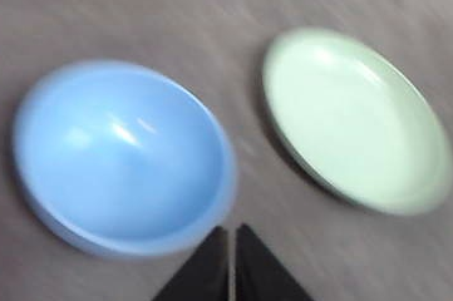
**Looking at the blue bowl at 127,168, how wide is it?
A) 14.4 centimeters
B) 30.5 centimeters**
A

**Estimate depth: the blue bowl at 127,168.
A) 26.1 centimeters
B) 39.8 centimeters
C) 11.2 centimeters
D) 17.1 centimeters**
B

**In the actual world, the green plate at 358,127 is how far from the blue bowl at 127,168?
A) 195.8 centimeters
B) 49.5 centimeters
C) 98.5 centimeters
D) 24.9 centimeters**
D

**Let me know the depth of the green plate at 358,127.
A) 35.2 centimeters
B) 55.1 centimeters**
B

